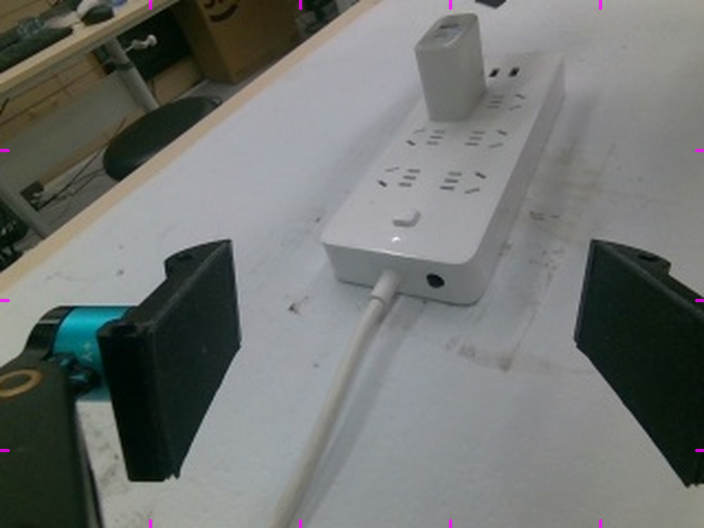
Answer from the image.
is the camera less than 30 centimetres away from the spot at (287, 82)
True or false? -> false
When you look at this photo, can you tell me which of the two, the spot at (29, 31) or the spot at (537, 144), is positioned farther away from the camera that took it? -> the spot at (29, 31)
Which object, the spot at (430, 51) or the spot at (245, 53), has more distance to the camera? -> the spot at (245, 53)
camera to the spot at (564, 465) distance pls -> 16.6 centimetres
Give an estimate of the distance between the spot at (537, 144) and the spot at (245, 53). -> 304.1 centimetres
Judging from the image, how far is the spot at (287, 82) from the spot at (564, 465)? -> 48.7 centimetres
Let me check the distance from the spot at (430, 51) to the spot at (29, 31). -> 175.2 centimetres
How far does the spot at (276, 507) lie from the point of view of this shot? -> 18.3 centimetres
